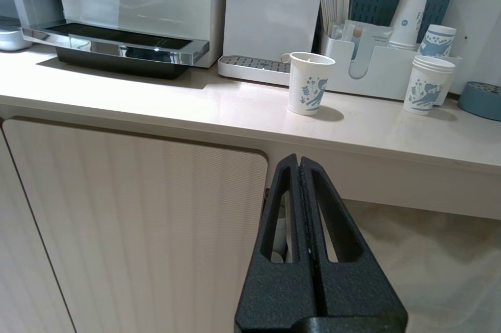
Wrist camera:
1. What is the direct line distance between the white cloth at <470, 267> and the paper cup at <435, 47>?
Approximately 50.9 cm
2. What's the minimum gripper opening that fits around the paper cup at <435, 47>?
Approximately 5.6 cm
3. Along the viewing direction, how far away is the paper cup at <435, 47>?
Approximately 65.7 cm
